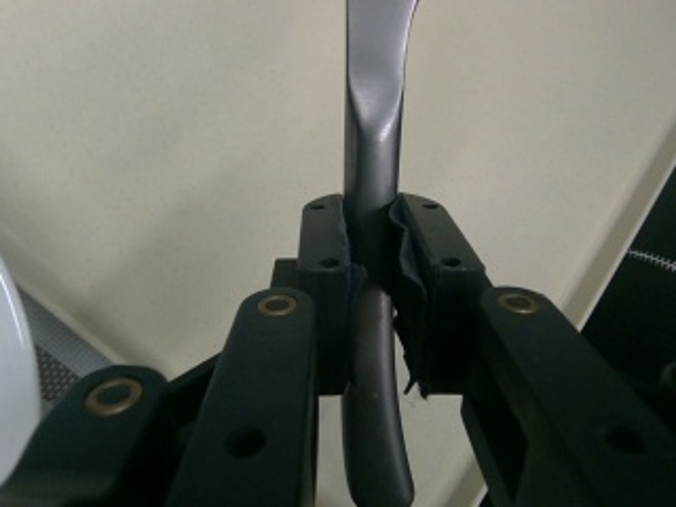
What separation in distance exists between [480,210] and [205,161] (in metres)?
0.124

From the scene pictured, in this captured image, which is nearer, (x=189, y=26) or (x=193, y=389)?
(x=193, y=389)

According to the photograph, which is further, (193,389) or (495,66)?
(495,66)

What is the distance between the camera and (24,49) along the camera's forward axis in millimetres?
157

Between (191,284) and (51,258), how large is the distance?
0.149 feet

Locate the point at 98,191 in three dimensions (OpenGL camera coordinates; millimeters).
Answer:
(-84, 22, -160)

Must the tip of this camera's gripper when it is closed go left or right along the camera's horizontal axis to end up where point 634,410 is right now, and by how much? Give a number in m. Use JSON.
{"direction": "right", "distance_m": 0.025}

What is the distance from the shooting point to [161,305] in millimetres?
162

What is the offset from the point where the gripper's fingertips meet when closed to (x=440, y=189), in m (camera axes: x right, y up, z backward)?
(0.036, 0.031, -0.096)

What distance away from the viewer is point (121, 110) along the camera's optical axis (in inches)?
6.52

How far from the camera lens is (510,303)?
0.246 feet

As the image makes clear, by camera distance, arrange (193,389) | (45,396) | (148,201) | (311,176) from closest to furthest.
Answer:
(193,389) < (45,396) < (148,201) < (311,176)

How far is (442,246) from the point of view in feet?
0.281

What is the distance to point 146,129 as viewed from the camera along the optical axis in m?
0.168

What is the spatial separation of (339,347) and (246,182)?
11.1 centimetres

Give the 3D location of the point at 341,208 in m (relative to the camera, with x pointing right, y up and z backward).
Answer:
(0.001, 0.010, -0.103)

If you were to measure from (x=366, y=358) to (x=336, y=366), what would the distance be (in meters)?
0.019

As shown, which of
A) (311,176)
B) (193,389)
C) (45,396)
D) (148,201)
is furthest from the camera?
(311,176)

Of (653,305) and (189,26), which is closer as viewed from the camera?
(189,26)

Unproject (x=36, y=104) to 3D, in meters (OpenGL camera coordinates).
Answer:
(-0.103, 0.051, -0.156)

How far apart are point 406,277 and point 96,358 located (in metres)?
0.115

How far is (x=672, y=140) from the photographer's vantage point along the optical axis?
0.860 feet

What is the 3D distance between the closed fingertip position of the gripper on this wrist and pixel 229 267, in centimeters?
7.9

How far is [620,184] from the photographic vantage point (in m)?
0.248

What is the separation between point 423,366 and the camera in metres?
0.082

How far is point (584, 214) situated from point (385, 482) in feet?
0.628

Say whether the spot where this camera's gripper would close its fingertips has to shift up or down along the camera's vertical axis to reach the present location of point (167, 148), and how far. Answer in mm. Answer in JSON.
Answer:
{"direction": "up", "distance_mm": 41}
